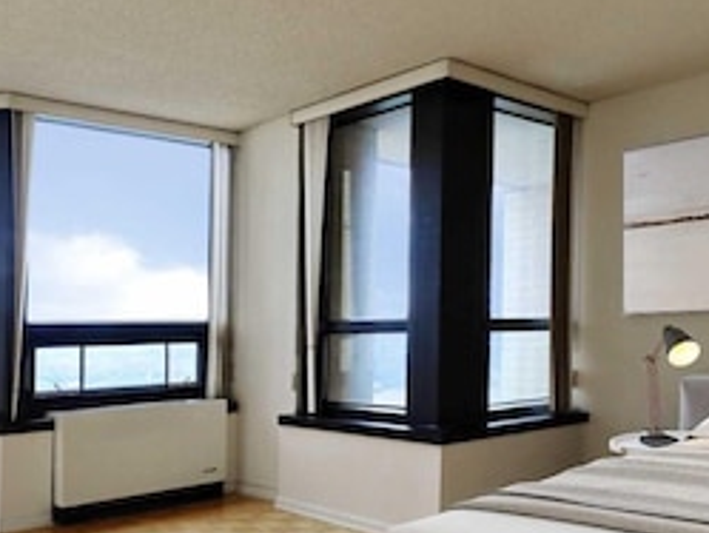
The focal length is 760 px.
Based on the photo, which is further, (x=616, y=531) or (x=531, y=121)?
(x=531, y=121)

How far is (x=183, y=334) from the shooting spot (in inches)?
205

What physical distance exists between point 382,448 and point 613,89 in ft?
8.10

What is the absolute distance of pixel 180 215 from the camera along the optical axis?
524cm

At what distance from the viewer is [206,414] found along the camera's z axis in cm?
504

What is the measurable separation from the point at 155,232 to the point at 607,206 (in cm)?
291

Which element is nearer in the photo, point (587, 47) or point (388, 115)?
point (587, 47)

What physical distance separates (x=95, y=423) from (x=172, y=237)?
54.0 inches

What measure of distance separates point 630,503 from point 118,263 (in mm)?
3706

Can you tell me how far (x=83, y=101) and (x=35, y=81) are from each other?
42 centimetres

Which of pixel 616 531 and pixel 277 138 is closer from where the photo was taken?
pixel 616 531

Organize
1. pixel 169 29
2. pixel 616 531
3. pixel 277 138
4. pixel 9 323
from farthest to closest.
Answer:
1. pixel 277 138
2. pixel 9 323
3. pixel 169 29
4. pixel 616 531

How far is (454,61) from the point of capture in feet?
13.2

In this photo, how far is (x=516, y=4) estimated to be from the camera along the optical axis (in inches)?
132

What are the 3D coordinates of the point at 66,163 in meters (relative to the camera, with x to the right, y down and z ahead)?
(-1.81, -0.63, 4.74)

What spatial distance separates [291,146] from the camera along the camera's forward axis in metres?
5.07

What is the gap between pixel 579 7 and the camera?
3.40m

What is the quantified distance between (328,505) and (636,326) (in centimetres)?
209

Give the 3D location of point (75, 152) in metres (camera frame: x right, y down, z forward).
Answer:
(-1.77, -0.70, 4.78)

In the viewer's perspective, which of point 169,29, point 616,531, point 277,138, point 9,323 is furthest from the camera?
point 277,138

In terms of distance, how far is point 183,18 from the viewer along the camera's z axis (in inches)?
135

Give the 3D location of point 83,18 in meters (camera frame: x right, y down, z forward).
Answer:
(-1.21, -1.09, 3.41)

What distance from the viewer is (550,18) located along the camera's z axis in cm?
353
